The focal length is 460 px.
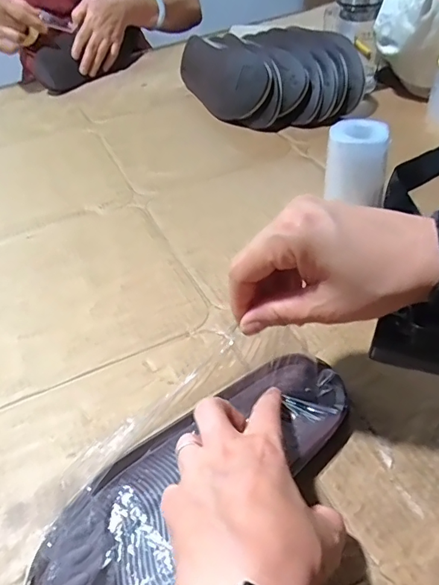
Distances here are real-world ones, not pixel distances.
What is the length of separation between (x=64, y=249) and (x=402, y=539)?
42.7 centimetres

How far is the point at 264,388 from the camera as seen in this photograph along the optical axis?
34.6cm

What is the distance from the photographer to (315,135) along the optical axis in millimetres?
664

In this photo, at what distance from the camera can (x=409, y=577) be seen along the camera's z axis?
277mm

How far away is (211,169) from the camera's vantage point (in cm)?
62.0

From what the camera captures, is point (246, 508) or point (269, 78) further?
point (269, 78)

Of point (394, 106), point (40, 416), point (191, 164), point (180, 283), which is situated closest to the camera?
point (40, 416)

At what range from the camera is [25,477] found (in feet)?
1.084

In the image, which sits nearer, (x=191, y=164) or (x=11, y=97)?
(x=191, y=164)

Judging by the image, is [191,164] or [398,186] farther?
[191,164]

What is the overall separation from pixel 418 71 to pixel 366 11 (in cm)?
11.6

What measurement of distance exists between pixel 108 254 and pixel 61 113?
0.413m

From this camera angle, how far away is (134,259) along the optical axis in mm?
501

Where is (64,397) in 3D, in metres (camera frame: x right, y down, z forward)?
(-0.126, 0.086, 0.375)

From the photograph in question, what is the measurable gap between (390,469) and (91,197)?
1.533 ft

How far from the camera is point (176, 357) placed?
39.9cm

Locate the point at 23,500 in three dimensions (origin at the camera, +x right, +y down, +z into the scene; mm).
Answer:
(-136, 144, 319)

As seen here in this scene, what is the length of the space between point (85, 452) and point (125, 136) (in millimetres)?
520

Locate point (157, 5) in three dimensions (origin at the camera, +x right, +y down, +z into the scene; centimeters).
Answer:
(-12.6, -58.6, 94.3)

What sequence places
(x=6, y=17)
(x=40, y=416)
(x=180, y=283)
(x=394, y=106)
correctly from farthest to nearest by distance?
(x=6, y=17)
(x=394, y=106)
(x=180, y=283)
(x=40, y=416)

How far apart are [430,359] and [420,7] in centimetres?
55.9

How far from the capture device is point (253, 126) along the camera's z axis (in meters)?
0.699

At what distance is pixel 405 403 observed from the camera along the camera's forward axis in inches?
14.04
